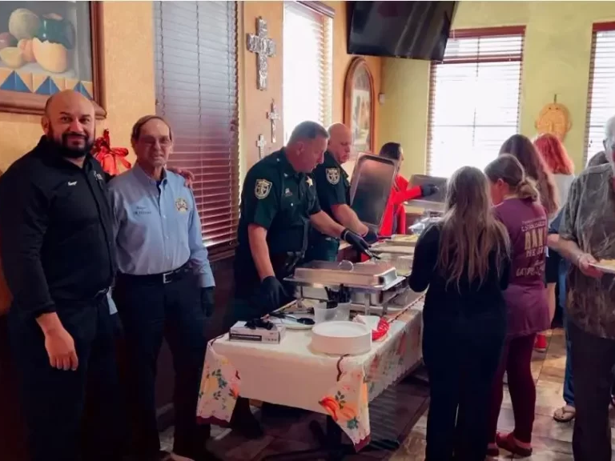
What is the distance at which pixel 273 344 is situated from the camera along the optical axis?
6.76ft

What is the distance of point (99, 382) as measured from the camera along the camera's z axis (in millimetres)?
2287

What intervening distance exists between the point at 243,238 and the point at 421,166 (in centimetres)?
324

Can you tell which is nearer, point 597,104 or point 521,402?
point 521,402

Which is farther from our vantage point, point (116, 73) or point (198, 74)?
point (198, 74)

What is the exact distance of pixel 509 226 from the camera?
2366 mm

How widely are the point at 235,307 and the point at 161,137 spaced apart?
815mm

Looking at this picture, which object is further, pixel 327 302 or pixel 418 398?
pixel 418 398

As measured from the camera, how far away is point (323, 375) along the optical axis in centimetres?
194

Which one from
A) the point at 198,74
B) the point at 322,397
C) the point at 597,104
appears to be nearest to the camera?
the point at 322,397

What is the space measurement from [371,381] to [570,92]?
3.85m

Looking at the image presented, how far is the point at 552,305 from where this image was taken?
288 centimetres

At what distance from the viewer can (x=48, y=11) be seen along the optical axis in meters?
2.25

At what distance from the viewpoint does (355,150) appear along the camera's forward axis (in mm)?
5141

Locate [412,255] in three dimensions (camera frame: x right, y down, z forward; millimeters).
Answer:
(540, 130, 3151)

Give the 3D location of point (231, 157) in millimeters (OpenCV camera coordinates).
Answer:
(-430, -413, 3506)

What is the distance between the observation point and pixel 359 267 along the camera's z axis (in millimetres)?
2443

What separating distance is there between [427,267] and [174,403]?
1310mm

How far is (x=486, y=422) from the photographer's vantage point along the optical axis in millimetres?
2269

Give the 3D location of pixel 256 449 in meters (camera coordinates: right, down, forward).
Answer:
(-0.23, 0.98, 2.77)

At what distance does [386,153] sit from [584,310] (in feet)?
7.16

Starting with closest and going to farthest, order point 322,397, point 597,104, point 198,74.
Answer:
point 322,397
point 198,74
point 597,104

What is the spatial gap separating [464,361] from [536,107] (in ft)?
11.5
